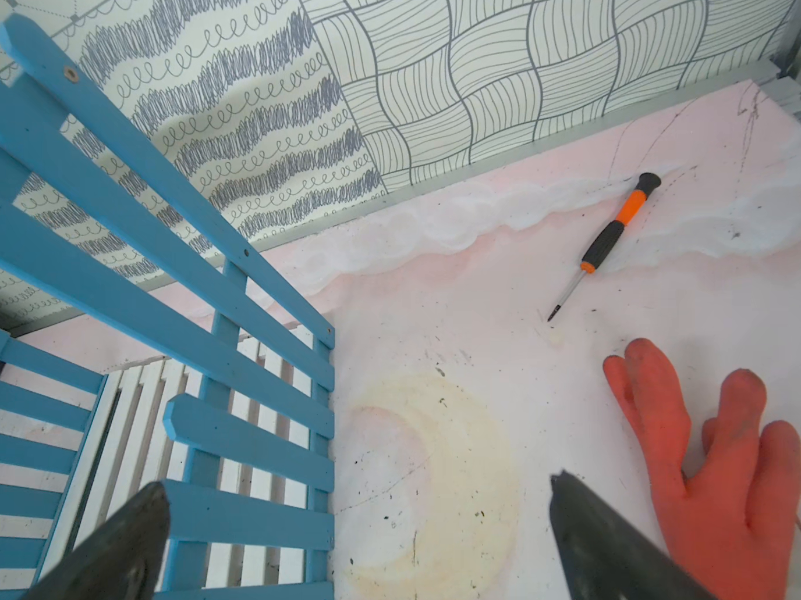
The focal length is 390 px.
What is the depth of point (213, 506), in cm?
19.4
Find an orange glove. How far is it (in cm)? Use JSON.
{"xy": [726, 513], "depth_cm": 19.5}
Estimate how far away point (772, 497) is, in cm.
19.0
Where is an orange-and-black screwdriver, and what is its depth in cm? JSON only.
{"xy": [606, 239], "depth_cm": 30.8}
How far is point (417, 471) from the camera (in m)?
0.291
